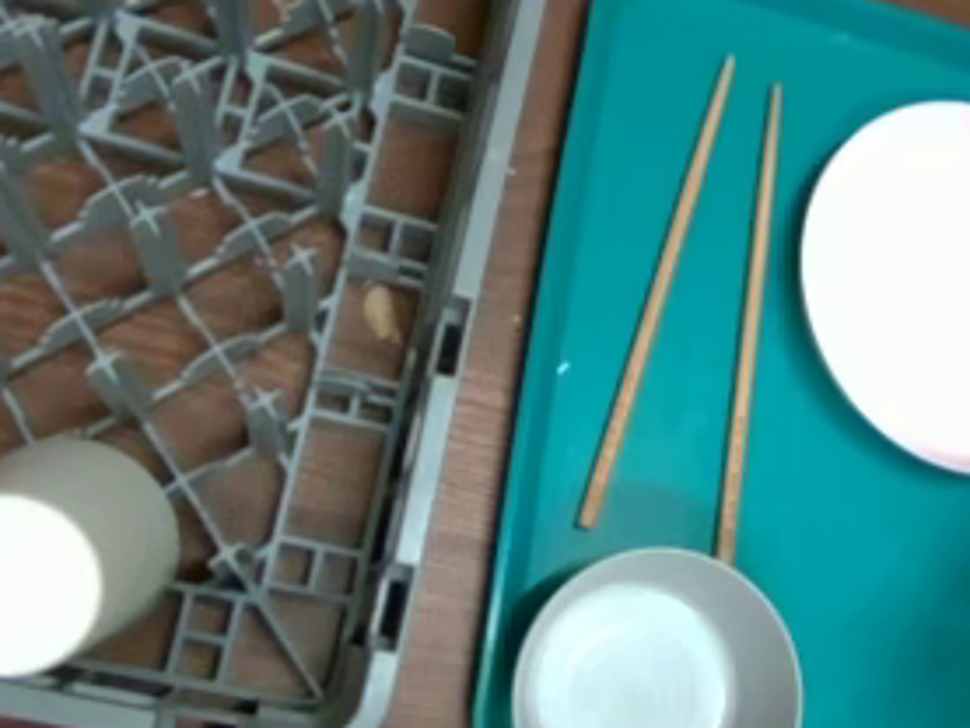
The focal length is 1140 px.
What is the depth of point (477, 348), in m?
0.50
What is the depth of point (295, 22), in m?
0.48
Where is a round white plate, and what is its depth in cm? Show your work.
Position in the image: (968, 295)
Endpoints: (968, 106), (968, 470)
Apparent span = 470 - 106 = 364 px
Real span ≈ 18.2 cm
Depth = focal length * real span / apparent span = 1140 * 18.2 / 364 = 57.0 cm
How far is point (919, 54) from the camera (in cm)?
58.3
